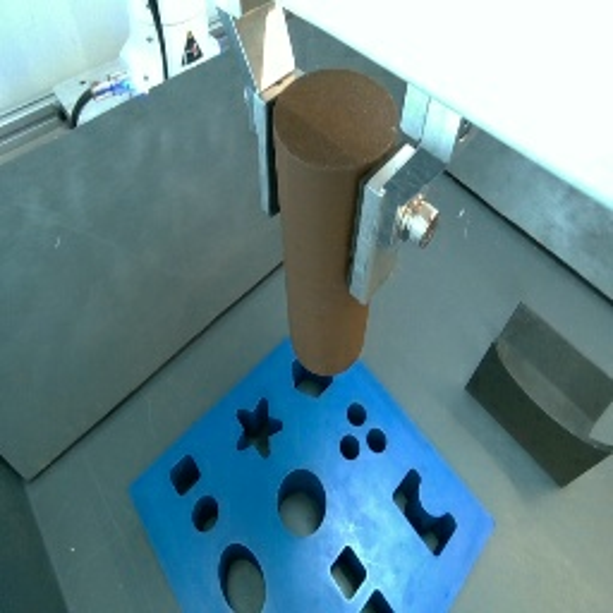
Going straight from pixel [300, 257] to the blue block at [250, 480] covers 0.232 m.
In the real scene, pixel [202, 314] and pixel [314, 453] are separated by 0.199 m, point to point.
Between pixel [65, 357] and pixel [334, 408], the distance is 0.272 m.
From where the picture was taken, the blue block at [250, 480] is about 0.332 m away.
